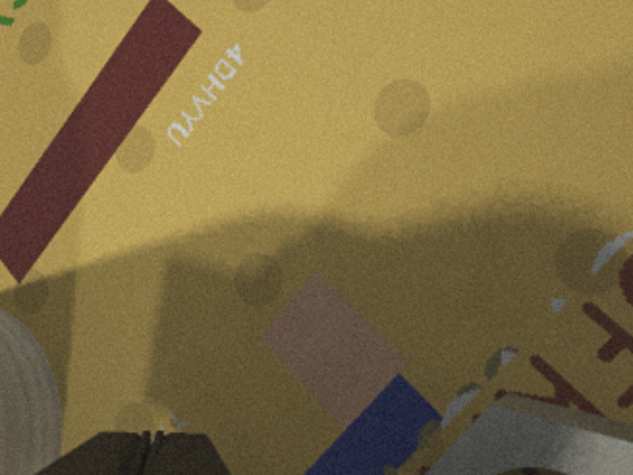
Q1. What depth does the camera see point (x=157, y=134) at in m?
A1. ~0.108 metres

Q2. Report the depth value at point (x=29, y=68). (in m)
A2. ~0.120 metres

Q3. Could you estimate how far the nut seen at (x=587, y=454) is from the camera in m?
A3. ~0.067 metres

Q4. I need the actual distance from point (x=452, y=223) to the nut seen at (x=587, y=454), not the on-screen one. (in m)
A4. ~0.032 metres

